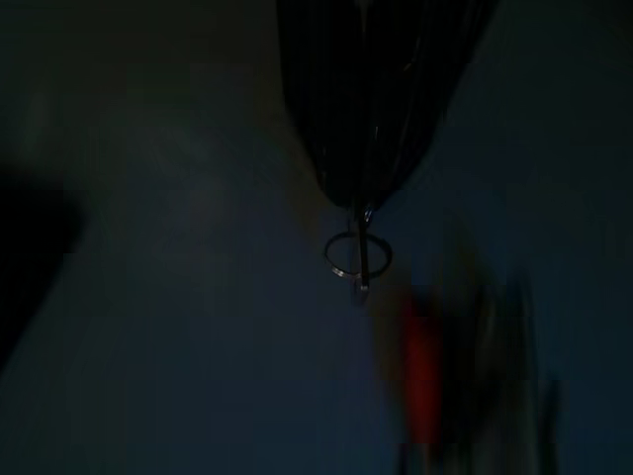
Input: Could you estimate how far pixel (x=401, y=155) is from the camera? Give it in inches.
Output: I'd say 3.2 in.
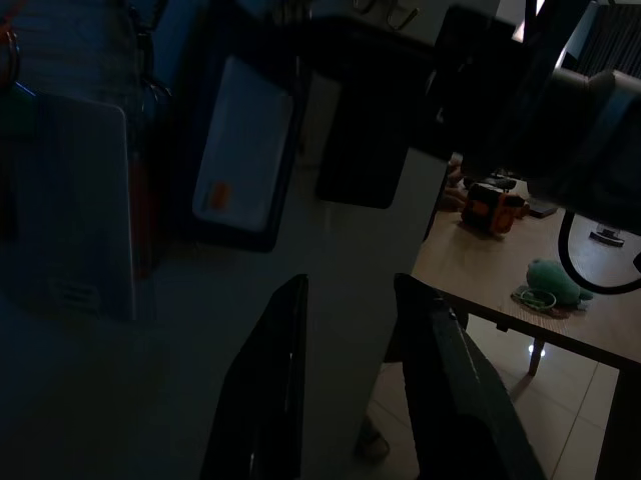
Input: Could you estimate how far pixel (x=501, y=311) is from the camera? Give it in inches.
Output: I'd say 20.9 in.
